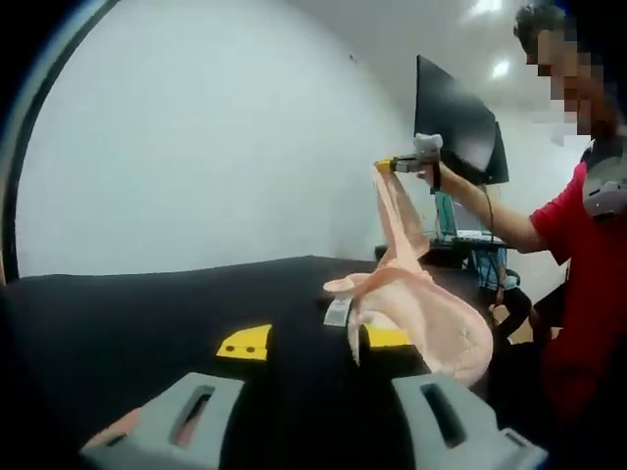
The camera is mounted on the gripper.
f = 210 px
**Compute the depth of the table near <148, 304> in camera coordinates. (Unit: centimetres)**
24.1

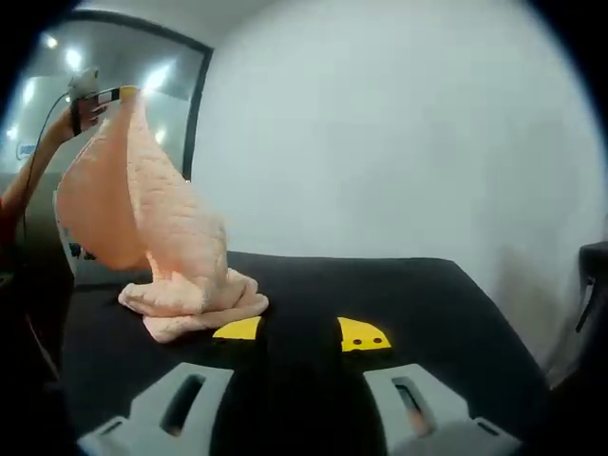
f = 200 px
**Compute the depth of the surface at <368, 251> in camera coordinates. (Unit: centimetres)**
60.7

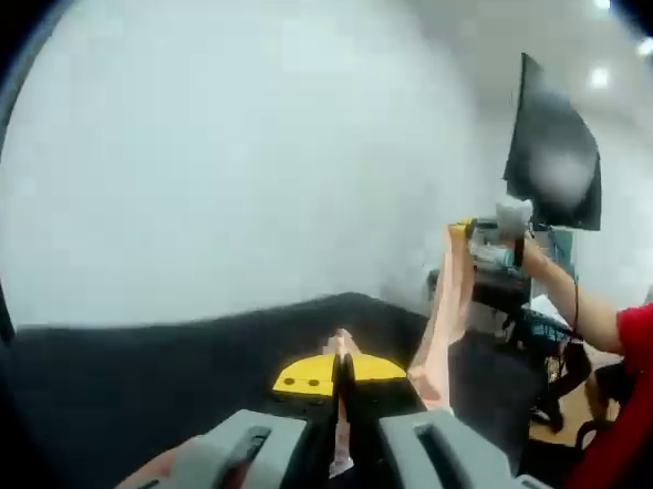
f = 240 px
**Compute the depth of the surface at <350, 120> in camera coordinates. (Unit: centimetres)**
71.3

